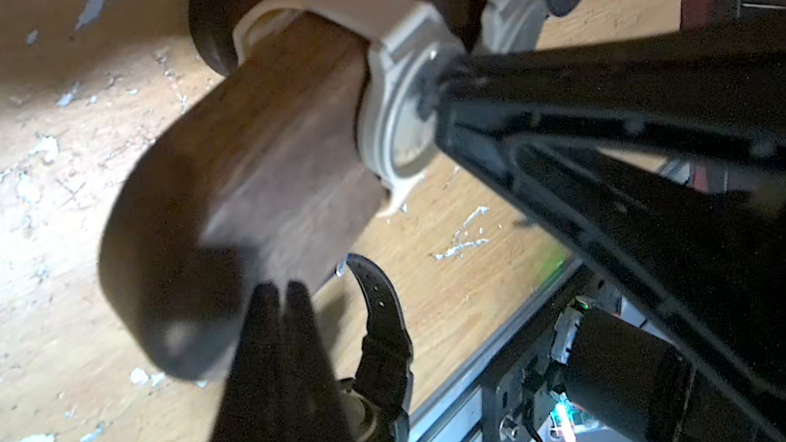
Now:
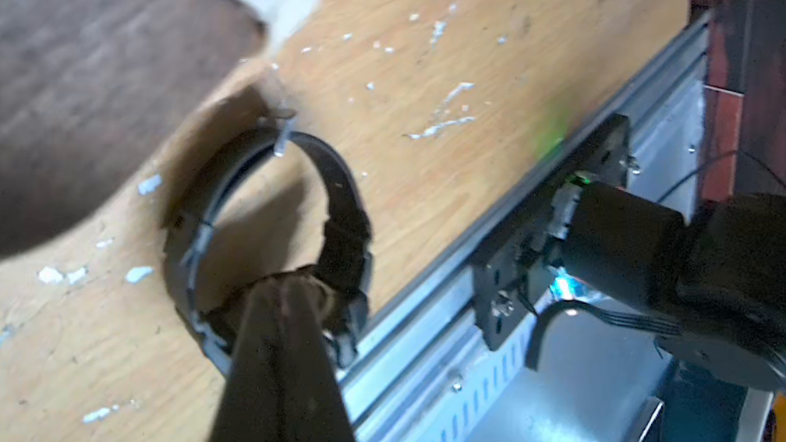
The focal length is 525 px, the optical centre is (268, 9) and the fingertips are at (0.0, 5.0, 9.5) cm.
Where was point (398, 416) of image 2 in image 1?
out of view
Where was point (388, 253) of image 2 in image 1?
[410, 370]
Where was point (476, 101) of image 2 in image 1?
[490, 224]
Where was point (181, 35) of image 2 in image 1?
[346, 205]
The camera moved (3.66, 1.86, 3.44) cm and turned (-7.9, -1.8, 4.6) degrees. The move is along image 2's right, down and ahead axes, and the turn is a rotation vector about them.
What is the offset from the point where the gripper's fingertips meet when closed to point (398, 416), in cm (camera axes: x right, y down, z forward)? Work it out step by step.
Match in image 1: out of view, so can't triangulate
Depth: about 27.6 cm
Right of the camera: about 6.8 cm
Down from the camera: about 20.1 cm
Offset = (right, down, depth) - fingertips = (6.8, 20.1, 27.6) - (0.0, 5.0, 9.5) = (6.8, 15.1, 18.1) cm
If I closed now, would that point be between the fingertips? no
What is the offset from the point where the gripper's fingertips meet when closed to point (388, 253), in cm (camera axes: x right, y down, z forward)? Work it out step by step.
Match in image 1: (410, 370)
Lens distortion: small
With the camera's turn undone = (410, 370) rotated by (7.9, 1.8, -4.6) degrees = (440, 263)
Parallax in x = 440 - 388 = 52 px
Pixels from centre = 440 - 268 = 172 px
Depth = (focal length * move right - pixels from centre * move ahead) / parallax = (525 * 3.66 - 172 * 3.44) / 52 = (1921.5 - 591.68) / 52 = 1329.82 / 52 = 25.6 cm
Right of the camera: about 5.8 cm
Down from the camera: about 11.1 cm
Offset = (right, down, depth) - fingertips = (5.8, 11.1, 25.6) - (0.0, 5.0, 9.5) = (5.8, 6.1, 16.1) cm
If I closed now, would that point be between the fingertips? no
